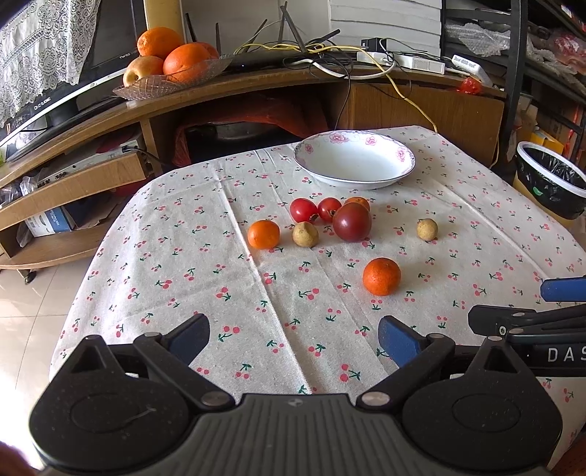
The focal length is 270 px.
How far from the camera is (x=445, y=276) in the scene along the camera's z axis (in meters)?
0.244

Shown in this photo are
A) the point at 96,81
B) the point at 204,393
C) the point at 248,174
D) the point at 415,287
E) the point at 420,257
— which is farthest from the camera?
the point at 96,81

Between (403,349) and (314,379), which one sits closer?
(403,349)

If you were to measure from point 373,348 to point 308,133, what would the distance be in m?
0.515

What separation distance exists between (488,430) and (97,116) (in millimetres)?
733

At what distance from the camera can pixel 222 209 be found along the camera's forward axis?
345 mm

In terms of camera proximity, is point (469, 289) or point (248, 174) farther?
point (248, 174)

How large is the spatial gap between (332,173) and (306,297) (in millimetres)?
221

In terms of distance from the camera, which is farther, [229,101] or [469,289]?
[229,101]

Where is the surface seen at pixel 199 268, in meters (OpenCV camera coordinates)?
(-0.097, 0.015, 0.269)

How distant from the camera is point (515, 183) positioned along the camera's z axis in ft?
1.714

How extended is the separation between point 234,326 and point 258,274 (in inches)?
2.37

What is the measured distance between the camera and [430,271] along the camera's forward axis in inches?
9.89

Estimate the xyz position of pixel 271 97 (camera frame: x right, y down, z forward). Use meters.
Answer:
(-0.051, -0.350, 0.540)

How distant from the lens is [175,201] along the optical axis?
36.8cm

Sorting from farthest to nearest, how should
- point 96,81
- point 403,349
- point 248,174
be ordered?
point 96,81, point 248,174, point 403,349

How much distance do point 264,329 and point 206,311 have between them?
0.182 ft

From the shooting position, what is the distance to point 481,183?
35.7 centimetres

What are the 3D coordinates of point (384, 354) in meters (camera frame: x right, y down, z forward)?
(0.070, 0.078, 0.194)

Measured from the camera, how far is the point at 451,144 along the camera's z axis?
0.454m

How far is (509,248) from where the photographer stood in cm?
25.8

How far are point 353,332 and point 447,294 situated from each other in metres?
0.103

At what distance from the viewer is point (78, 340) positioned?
0.214 m
